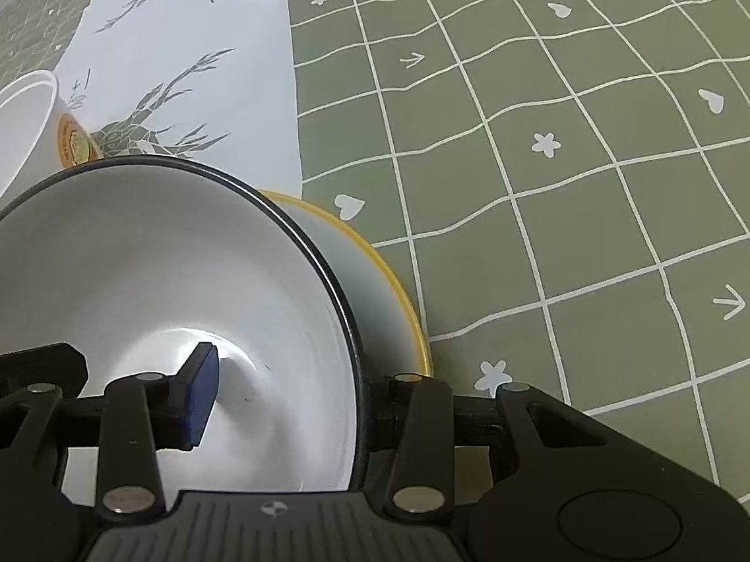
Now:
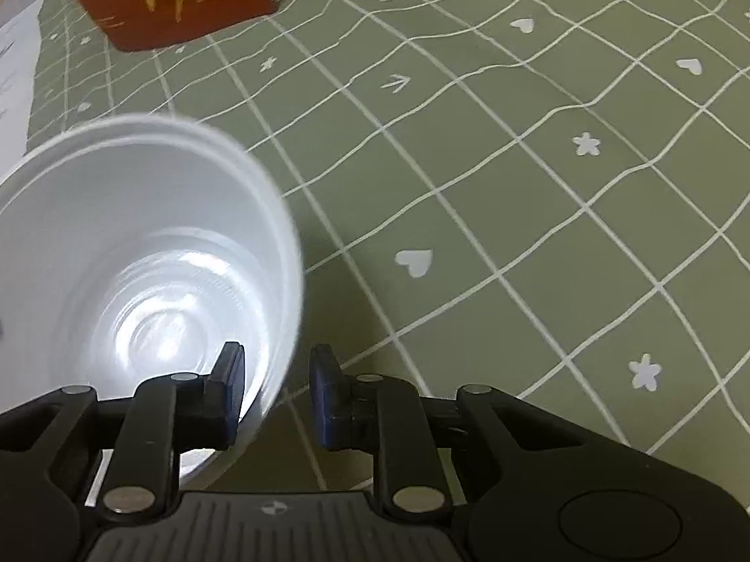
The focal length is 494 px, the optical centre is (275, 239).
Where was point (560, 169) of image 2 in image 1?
out of view
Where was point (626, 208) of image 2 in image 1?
out of view
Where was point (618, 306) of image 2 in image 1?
out of view
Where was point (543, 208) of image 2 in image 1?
out of view
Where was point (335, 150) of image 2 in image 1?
[637, 9]
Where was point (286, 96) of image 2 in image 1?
out of view
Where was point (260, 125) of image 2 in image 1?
out of view
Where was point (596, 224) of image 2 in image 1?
out of view
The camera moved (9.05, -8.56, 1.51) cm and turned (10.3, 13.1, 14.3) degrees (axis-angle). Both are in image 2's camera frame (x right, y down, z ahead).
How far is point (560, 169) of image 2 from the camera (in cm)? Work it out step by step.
In image 1: out of view, so can't triangulate
Estimated depth ≈ 19.2 cm
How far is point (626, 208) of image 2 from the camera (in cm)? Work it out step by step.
In image 1: out of view, so can't triangulate
Estimated depth ≈ 16.9 cm
